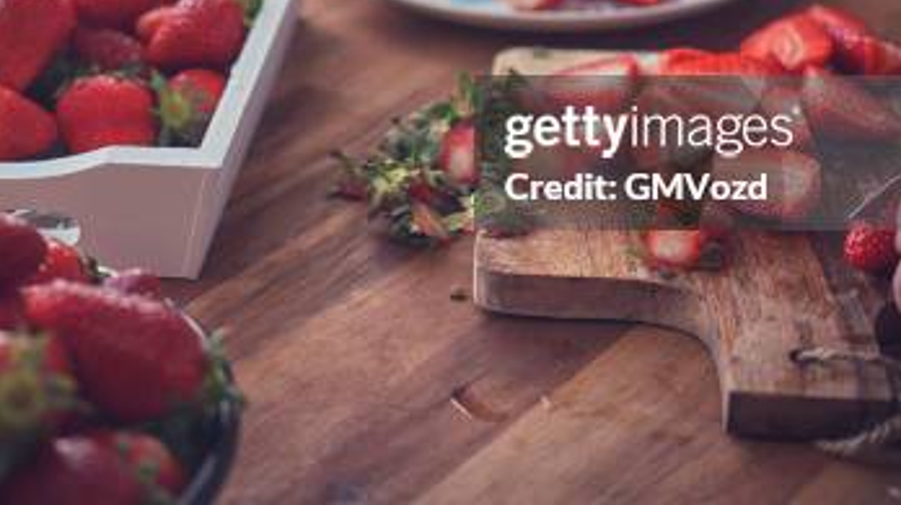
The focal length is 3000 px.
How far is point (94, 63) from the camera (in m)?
1.280
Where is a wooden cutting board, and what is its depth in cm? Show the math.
Pixel: (713, 304)
Opposite edges: (480, 236), (889, 387)
Span in the image = √((889 - 480)² + (387 - 236)²) = 436 px
Physical span ≈ 16.7 cm
Depth = focal length · physical span / span in the image = 3000 · 16.7 / 436 = 114.9 cm
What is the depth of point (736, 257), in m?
1.174
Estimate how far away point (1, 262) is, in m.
1.018
